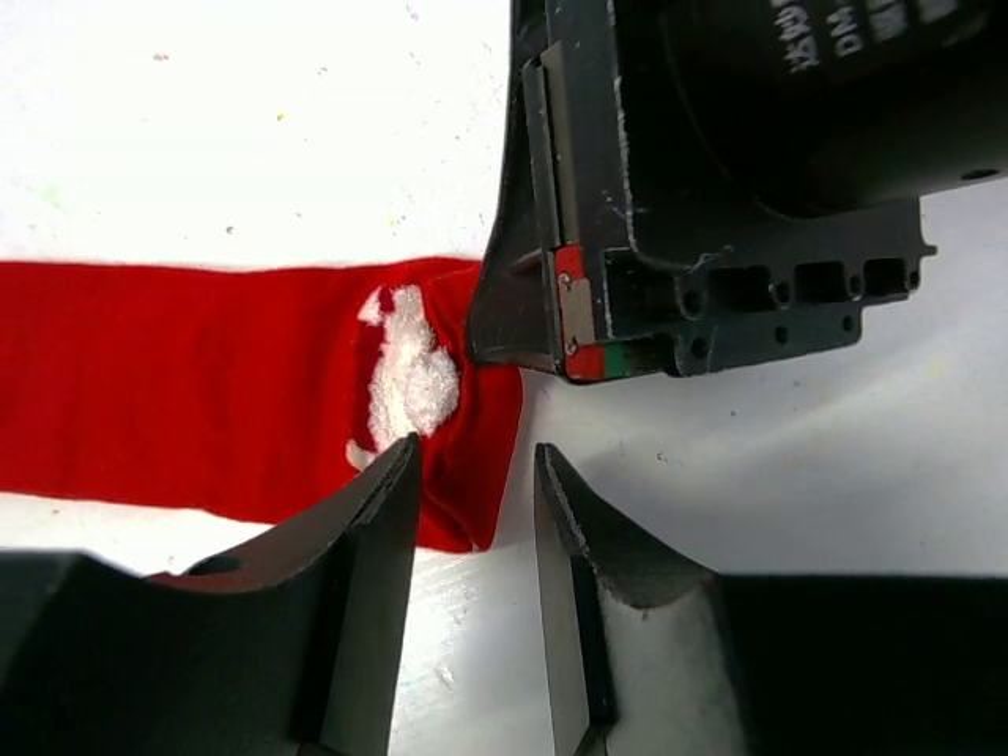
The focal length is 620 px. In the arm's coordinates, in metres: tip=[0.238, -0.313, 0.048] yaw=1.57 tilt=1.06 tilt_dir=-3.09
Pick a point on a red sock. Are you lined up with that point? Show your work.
Red sock: pixel (229, 394)
Where the gripper would land if lowered vertically: (491, 461)
Offset right in the image ≈ -0.084 m
Offset up in the image ≈ 0.021 m
Image right, in the arm's axes = (cos(yaw), sin(yaw)) = (cos(1.57), sin(1.57)) = (0.001, 1.000)
Image up, in the arm's axes = (-sin(yaw), cos(yaw)) = (-1.000, 0.001)
Move = offset right × image right + offset up × image up = -0.084 × (0.001, 1.000) + 0.021 × (-1.000, 0.001) = (-0.021, -0.084) m
Target = tip + move = (0.238, -0.313) + (-0.021, -0.084) = (0.217, -0.397) m
Distance to move = √((-0.021)² + (-0.084)²) = 0.087 m
Lined up (within 0.02 m)? 0.087 ≥ 0.02, so no
